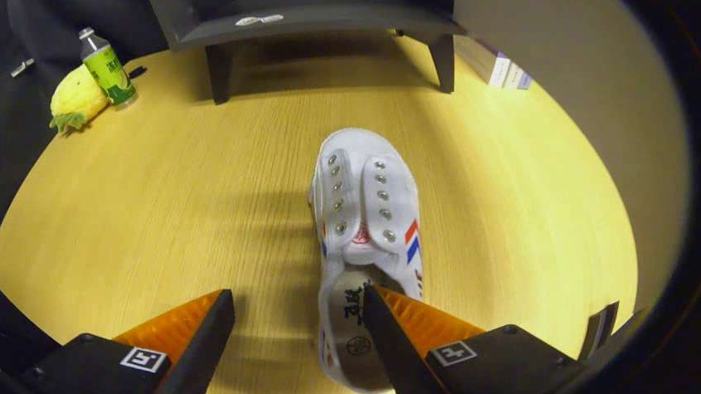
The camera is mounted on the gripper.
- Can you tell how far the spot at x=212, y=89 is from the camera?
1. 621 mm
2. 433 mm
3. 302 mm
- 3
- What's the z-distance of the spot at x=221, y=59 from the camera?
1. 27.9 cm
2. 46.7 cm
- 1
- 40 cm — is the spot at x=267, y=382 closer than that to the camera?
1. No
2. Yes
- 2
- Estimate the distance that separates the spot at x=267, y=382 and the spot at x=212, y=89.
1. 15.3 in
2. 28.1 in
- 1
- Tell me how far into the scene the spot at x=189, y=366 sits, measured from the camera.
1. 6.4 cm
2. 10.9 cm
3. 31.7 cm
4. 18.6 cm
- 1
